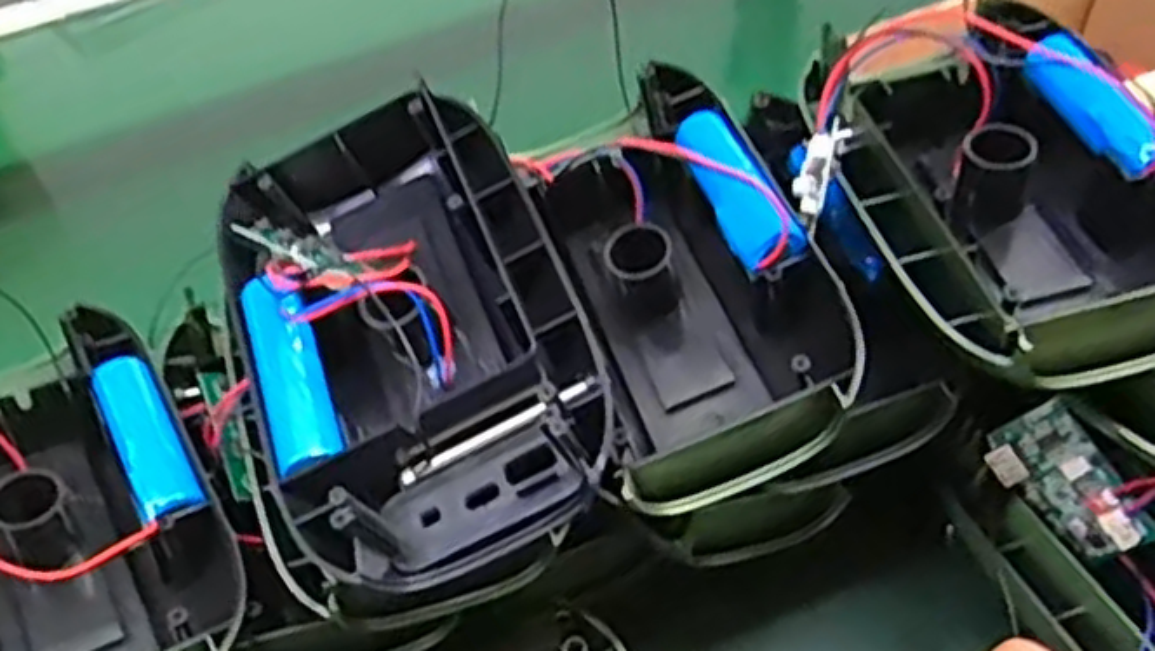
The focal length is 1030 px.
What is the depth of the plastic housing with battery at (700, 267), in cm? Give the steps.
Edge pixels: (652, 61), (781, 496)
Actual size ≈ 14.9 cm
Apparent size = √((781 - 652)² + (496 - 61)²) = 454 px
Distance = focal length · actual size / apparent size = 1030 · 14.9 / 454 = 33.8 cm
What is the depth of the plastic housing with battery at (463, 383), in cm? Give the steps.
Edge pixels: (424, 83), (421, 599)
Actual size ≈ 15.7 cm
Apparent size = √((424 - 421)² + (599 - 83)²) = 516 px
Distance = focal length · actual size / apparent size = 1030 · 15.7 / 516 = 31.3 cm
